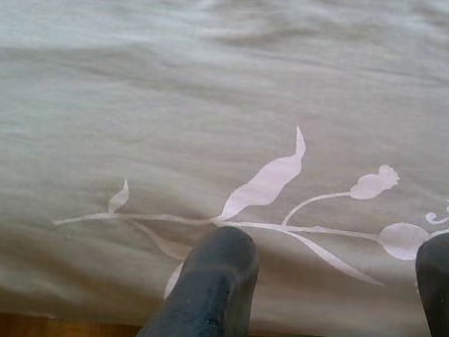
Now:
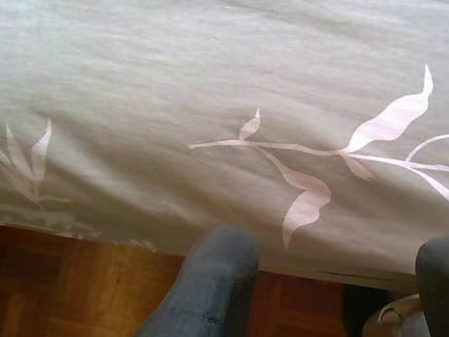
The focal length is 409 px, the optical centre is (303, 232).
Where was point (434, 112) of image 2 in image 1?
[308, 173]
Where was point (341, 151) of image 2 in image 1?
[215, 219]
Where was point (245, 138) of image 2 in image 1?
[115, 211]
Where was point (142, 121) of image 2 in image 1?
[0, 198]
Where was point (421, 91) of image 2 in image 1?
[293, 153]
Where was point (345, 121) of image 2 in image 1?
[218, 188]
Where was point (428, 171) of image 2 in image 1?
[305, 233]
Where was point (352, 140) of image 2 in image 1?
[226, 207]
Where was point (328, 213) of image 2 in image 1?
hidden
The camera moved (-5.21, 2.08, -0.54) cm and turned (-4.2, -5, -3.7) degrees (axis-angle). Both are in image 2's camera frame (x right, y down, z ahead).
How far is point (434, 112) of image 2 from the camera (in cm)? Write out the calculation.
Match in image 1: (308, 173)
Lens distortion: small
With the camera's turn undone = (308, 173) rotated by (4.2, 5, 3.7) degrees = (349, 143)
Disparity in x = 349 − 434 = -85 px
Pixels from centre = 349 − 303 = 46 px
Depth = (focal length × move right − pixels from centre × move ahead) / disparity = (409 × (-5.21) − 46 × (-0.54)) / (-85) = (-2130.89 − (-24.84)) / (-85) = -2106.05 / (-85) = 24.8 cm
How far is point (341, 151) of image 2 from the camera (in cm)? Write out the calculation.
Match in image 1: (215, 219)
Lens distortion: small
With the camera's turn undone = (215, 219) rotated by (4.2, 5, 3.7) degrees = (253, 185)
Disparity in x = 253 − 341 = -88 px
Pixels from centre = 253 − 303 = -50 px
Depth = (focal length × move right − pixels from centre × move ahead) / disparity = (409 × (-5.21) − (-50) × (-0.54)) / (-88) = (-2130.89 − 27) / (-88) = -2157.89 / (-88) = 24.5 cm
